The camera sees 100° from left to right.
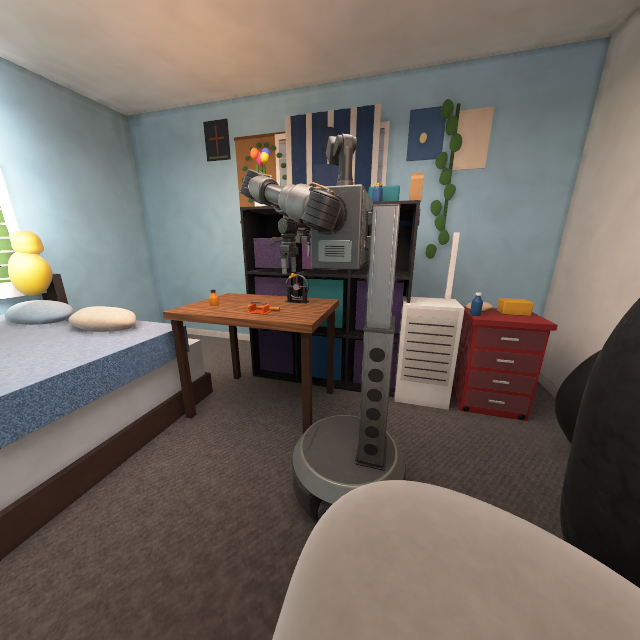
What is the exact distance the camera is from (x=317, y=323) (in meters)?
1.529

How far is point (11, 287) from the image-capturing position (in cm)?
222.9

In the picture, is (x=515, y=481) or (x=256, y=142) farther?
(x=256, y=142)

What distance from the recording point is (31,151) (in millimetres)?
2334

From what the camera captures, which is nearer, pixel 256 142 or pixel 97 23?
pixel 97 23

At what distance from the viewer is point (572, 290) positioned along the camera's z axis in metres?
2.089

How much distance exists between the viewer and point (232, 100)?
272.4 cm

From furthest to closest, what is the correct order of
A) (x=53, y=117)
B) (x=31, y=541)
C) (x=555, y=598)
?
(x=53, y=117), (x=31, y=541), (x=555, y=598)

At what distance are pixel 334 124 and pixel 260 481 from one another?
9.429 feet

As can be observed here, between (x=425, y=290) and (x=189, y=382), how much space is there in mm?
2284

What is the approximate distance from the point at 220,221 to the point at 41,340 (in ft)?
6.766

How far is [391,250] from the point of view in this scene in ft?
3.095

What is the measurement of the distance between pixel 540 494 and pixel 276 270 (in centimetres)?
223.4

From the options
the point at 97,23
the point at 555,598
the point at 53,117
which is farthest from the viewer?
the point at 53,117

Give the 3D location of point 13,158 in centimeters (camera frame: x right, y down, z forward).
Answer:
(-258.0, -136.0, 223.0)

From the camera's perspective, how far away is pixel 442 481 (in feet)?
4.644

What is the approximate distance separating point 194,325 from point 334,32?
3304mm

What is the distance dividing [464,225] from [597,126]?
103.2 centimetres

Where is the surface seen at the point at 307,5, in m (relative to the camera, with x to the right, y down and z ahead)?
(-0.078, -1.966, 1.656)

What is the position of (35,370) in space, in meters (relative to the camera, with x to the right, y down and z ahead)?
(-1.302, 0.231, 1.212)

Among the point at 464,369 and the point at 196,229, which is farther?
the point at 196,229

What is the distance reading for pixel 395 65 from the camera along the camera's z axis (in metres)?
2.212

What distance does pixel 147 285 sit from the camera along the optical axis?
11.571 feet
